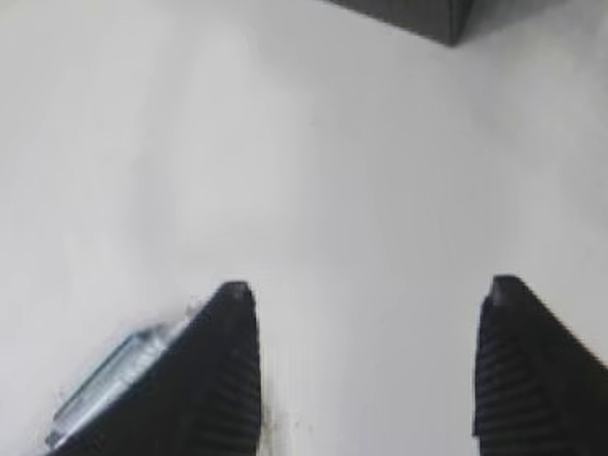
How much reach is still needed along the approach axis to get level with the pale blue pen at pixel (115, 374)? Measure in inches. 4.3 in
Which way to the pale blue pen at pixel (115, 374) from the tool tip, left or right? Left
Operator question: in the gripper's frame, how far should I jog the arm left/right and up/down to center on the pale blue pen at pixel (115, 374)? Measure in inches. Left: 3.1 in, down: 4.2 in
